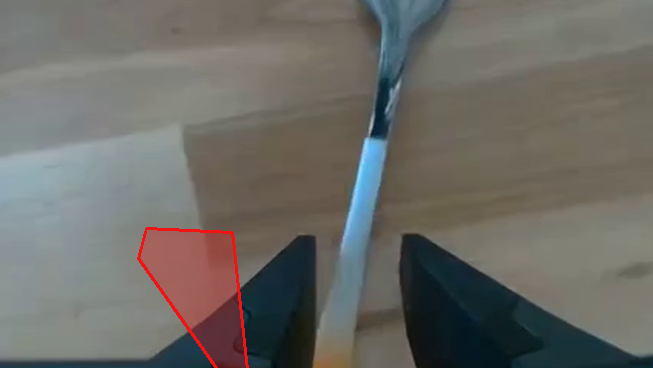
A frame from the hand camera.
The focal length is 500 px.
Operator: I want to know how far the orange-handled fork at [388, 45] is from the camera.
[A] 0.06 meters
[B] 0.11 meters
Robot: [B]
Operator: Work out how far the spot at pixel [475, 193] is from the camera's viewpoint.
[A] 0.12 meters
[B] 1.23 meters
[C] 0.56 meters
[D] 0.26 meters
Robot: [A]
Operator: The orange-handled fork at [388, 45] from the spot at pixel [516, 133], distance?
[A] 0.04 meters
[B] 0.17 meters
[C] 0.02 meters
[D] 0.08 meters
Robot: [A]
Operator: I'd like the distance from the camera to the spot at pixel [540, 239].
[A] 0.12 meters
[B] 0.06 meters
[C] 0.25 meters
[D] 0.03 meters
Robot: [A]
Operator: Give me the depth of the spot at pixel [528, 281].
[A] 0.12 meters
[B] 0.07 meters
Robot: [A]
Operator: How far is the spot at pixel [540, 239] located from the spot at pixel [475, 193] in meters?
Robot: 0.02 meters
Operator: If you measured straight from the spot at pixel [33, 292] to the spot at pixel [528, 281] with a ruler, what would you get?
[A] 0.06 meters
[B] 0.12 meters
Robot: [B]
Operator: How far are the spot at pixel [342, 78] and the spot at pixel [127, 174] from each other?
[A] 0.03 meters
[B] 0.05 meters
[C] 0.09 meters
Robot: [B]
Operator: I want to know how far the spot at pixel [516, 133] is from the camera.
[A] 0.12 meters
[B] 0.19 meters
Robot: [A]
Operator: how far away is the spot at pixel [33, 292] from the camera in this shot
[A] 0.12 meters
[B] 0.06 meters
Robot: [A]
